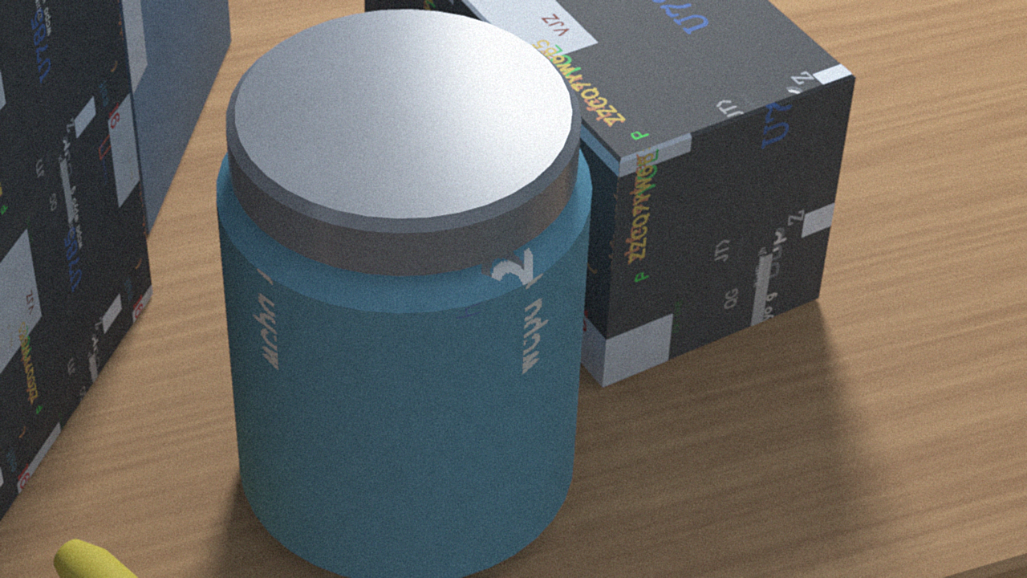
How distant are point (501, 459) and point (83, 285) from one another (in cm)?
11.6

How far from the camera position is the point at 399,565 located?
0.473 meters

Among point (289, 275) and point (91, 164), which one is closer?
point (289, 275)

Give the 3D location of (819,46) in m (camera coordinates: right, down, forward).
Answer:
(0.073, -0.058, 0.515)

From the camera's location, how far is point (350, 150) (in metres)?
0.426

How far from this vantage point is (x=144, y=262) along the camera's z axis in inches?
21.30

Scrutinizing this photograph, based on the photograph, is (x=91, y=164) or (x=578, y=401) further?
(x=578, y=401)

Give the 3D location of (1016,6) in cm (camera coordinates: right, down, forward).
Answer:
(15.2, -8.6, 65.6)

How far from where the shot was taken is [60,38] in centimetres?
46.6

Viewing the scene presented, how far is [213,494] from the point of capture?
0.503 meters

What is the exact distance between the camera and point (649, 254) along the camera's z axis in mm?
508

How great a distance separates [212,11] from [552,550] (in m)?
0.199

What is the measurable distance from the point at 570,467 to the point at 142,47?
153 millimetres

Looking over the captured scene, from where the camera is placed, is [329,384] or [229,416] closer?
[329,384]

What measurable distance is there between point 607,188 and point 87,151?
0.119 meters

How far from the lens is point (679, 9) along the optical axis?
20.68 inches

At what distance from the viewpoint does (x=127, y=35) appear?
52.6 cm
